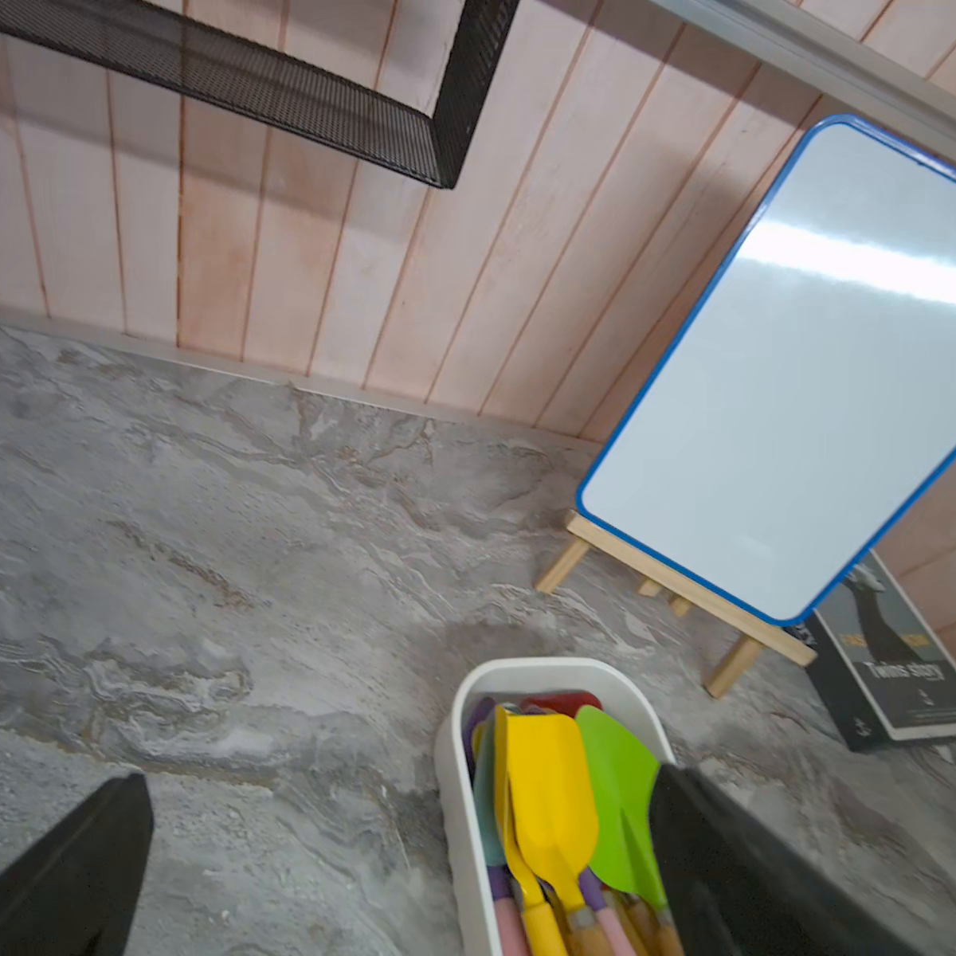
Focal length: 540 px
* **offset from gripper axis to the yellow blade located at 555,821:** Right: 10 cm; down: 24 cm.
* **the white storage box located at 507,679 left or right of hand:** Right.
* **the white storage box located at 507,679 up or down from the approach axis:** Down.
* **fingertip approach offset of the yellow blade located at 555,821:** 15 cm.
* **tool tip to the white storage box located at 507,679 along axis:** 21 cm.
